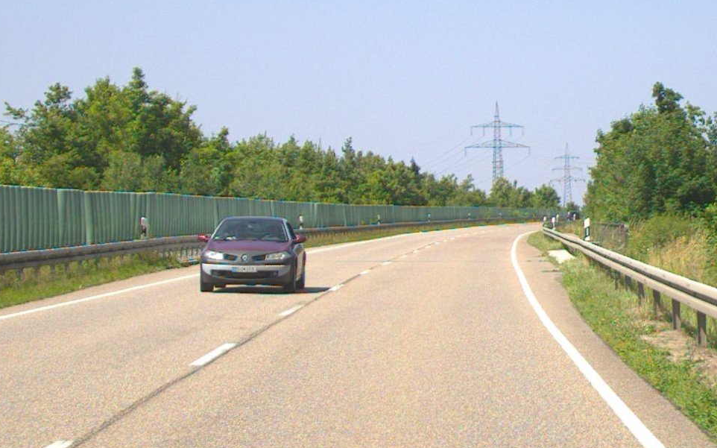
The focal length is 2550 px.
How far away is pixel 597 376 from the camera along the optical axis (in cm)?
2282

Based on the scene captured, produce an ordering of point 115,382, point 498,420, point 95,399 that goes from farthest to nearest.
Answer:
1. point 115,382
2. point 95,399
3. point 498,420

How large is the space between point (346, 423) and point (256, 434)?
92cm

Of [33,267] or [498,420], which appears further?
[33,267]

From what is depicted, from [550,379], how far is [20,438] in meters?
6.87

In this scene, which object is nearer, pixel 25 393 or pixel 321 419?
pixel 321 419

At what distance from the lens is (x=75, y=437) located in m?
16.6

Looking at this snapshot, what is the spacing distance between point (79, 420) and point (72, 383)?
12.0 ft

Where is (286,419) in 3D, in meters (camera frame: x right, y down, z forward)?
(-0.51, 1.39, 18.30)

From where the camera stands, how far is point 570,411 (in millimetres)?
19067

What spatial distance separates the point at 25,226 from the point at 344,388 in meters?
26.3

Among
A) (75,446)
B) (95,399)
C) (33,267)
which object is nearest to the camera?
(75,446)

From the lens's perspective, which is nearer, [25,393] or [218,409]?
[218,409]

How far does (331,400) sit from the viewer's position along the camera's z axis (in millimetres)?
19772

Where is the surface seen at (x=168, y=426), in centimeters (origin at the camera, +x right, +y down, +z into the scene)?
(-129, 136, 1735)

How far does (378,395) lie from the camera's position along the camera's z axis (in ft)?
66.0

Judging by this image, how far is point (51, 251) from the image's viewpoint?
47750 millimetres

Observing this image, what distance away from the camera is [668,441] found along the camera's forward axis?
647 inches

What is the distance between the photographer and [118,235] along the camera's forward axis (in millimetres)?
58667

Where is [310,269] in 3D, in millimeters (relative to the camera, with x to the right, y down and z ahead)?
(-896, 841, 47800)

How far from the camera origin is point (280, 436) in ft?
55.0

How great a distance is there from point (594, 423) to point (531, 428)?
570 millimetres

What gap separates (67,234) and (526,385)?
30363 millimetres
